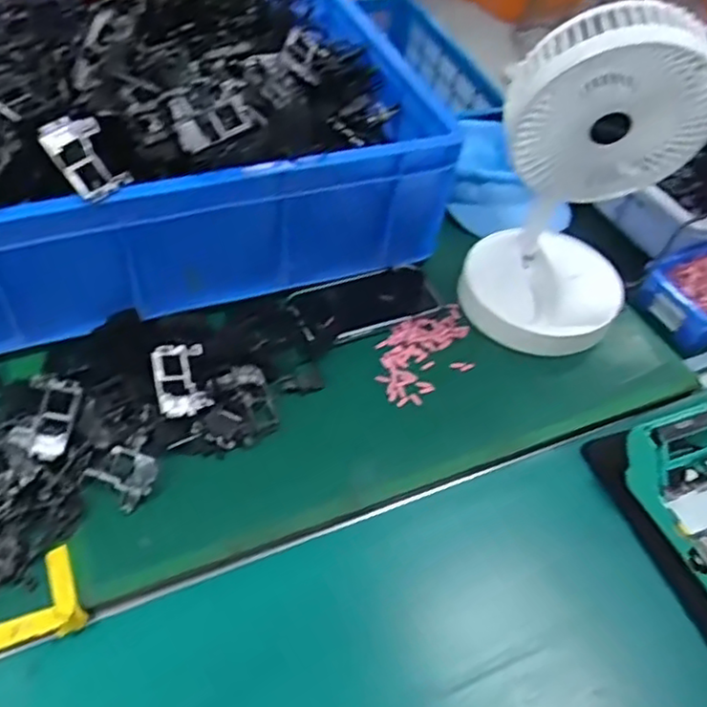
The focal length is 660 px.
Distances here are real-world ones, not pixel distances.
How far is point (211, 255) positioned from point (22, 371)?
0.21m

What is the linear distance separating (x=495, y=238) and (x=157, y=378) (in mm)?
393

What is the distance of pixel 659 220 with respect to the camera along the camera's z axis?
0.74 meters

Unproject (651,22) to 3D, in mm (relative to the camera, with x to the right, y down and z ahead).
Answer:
(211, -234, 504)

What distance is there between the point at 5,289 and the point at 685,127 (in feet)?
1.92

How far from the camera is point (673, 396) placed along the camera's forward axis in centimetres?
68.1

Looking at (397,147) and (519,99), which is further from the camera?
(397,147)

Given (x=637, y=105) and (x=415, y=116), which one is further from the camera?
(x=415, y=116)

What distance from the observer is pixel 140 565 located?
0.50 m

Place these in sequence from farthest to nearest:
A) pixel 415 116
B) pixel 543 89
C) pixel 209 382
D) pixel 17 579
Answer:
pixel 415 116 → pixel 209 382 → pixel 543 89 → pixel 17 579

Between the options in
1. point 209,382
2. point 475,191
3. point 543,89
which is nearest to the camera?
point 543,89

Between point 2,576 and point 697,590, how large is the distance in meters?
0.54

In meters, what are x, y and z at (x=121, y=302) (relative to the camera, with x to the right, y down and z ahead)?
(-0.220, -0.048, 0.621)

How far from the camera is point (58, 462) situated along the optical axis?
51.8 centimetres

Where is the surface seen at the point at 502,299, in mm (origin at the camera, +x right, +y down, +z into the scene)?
(149, -53, 686)

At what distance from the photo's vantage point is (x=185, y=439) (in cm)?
55.8

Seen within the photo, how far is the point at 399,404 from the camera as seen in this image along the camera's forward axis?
24.41 inches

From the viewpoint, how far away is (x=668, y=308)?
0.72m

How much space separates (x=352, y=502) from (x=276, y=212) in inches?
10.85

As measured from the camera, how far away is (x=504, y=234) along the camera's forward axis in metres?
0.74

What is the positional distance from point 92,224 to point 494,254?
405 millimetres

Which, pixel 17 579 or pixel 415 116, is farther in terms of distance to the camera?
pixel 415 116

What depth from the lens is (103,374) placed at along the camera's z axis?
0.59 metres
